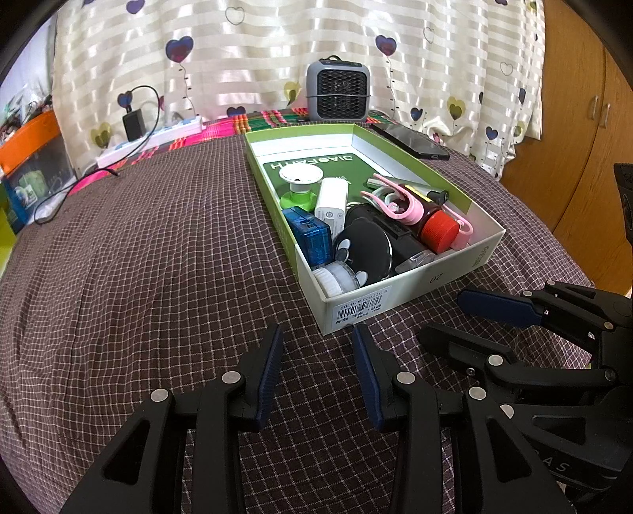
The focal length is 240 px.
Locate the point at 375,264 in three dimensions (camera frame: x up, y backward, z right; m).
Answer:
(0.002, -0.133, 0.033)

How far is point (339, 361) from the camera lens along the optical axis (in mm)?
116

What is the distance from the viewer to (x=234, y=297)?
0.470ft

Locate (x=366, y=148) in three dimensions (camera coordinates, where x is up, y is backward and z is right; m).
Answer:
(0.152, -0.277, 0.065)

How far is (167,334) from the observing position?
0.398ft

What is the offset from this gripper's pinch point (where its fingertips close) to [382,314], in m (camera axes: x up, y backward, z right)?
(0.008, -0.005, 0.039)

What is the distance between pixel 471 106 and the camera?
494 millimetres

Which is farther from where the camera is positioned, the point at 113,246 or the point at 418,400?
the point at 113,246

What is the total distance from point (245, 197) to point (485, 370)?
0.736ft

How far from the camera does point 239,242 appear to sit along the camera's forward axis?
175 mm

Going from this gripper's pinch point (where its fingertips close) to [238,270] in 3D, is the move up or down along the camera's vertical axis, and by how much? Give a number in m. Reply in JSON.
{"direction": "up", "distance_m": 0.034}

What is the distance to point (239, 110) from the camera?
1.571 ft

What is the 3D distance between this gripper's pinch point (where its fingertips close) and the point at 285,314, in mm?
19

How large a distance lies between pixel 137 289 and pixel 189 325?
6.0 cm

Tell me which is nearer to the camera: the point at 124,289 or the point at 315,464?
the point at 315,464

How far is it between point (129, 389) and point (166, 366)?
3.1 centimetres

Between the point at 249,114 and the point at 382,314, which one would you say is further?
the point at 249,114

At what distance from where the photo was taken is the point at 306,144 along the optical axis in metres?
0.284

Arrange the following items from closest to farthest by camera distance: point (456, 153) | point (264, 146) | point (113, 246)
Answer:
point (113, 246)
point (264, 146)
point (456, 153)

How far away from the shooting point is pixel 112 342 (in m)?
0.112

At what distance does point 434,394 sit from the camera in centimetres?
6.5

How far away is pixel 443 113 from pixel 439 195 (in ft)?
2.118

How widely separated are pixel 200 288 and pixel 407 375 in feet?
0.429

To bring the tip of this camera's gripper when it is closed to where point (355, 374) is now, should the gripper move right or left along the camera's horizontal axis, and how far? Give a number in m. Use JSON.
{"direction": "right", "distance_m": 0.020}

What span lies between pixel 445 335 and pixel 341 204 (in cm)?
9.9

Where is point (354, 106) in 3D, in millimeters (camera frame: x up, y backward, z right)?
(298, -373, 71)

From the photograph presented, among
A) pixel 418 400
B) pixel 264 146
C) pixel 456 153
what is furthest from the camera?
pixel 456 153
